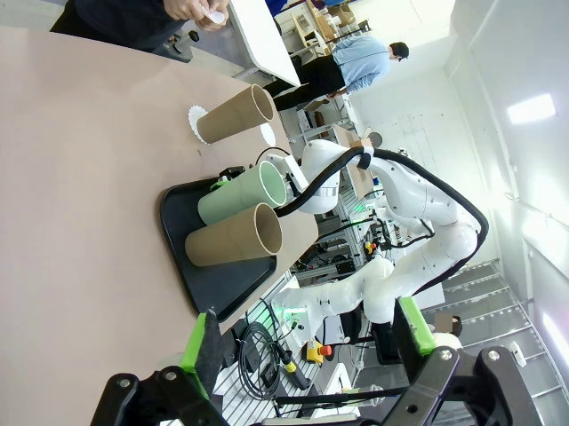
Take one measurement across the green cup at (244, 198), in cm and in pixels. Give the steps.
Real size ~ 17.5 cm
Opposite edges: (205, 221), (282, 177)
Size in pixels = sqrt((282 - 205)**2 + (221 - 177)**2) = 89 px
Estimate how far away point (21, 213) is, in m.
0.298
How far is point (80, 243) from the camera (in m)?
0.372
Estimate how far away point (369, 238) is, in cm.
283.8
